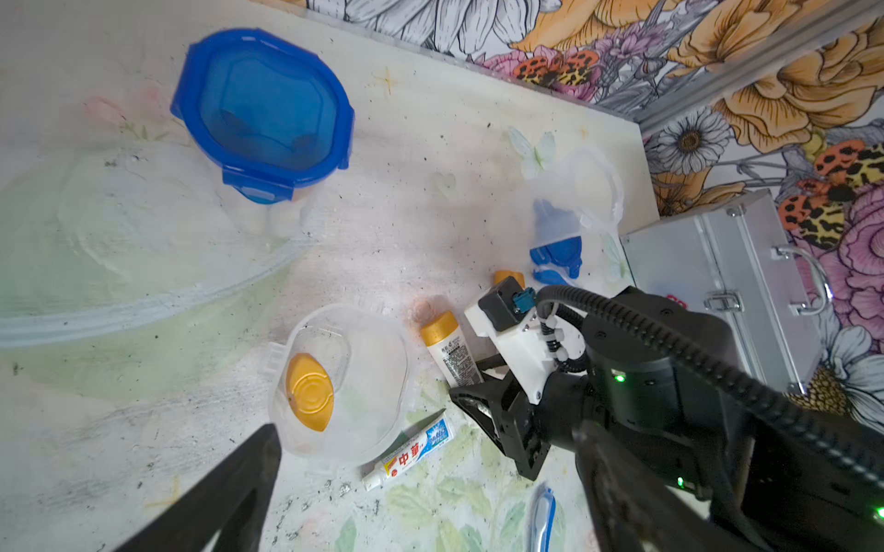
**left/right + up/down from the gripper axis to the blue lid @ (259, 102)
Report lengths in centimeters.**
9.3 cm left; 8.7 cm up.

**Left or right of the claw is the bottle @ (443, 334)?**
Right.

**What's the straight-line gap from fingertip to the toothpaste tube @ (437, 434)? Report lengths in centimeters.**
25.1 cm.

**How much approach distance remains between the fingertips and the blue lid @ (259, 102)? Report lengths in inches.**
4.9 in.

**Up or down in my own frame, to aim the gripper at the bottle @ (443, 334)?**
Down.

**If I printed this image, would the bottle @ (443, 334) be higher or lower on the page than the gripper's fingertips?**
Higher.

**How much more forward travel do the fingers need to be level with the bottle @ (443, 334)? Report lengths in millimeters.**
194 mm.

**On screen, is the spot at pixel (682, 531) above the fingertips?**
No.

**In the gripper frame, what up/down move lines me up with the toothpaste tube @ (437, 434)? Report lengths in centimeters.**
20.0 cm down.

